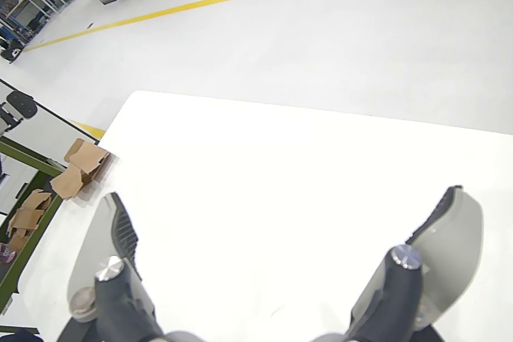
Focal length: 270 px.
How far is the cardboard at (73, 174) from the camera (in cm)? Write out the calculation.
True size ≈ 15.4 cm
Edges: (58, 195), (95, 144)
Apparent size = √((95 - 58)² + (195 - 144)²) = 63 px
Distance from the camera = focal length × true size / apparent size = 270 × 15.4 / 63 = 66.0 cm
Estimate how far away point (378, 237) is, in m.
0.314
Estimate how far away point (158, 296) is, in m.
0.422
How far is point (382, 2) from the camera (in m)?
1.393
